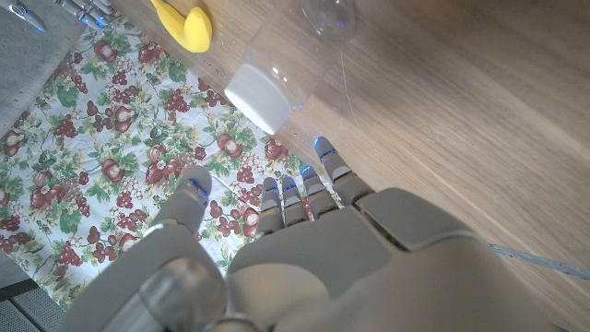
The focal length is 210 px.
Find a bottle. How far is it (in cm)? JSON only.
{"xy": [306, 31], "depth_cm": 11.6}
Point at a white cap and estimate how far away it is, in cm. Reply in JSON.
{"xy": [254, 93], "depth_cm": 10.7}
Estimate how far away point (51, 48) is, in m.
0.778
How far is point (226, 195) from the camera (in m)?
0.698
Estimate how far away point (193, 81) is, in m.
0.751
